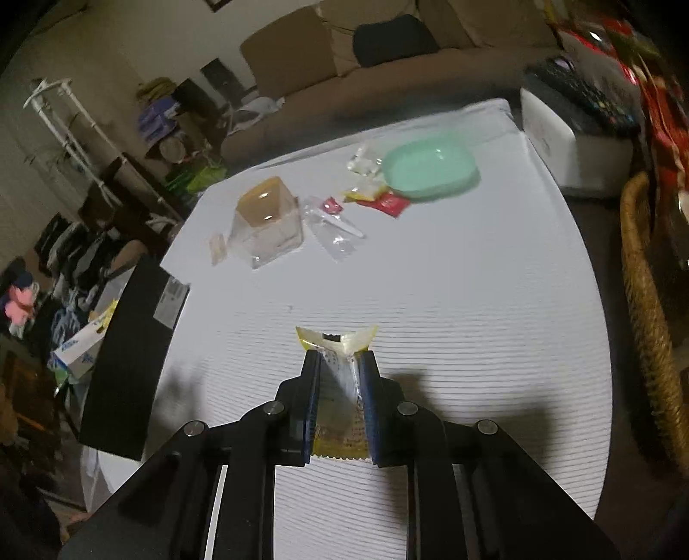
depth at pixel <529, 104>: 23.4 centimetres
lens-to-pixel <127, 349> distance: 30.4 centimetres
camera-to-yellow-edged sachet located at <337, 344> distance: 12.9 centimetres
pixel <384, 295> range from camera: 27.2 centimetres
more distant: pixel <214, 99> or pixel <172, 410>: pixel <214, 99>
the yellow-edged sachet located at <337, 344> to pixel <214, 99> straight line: 215.3 centimetres
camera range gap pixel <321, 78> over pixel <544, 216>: 89.8 centimetres
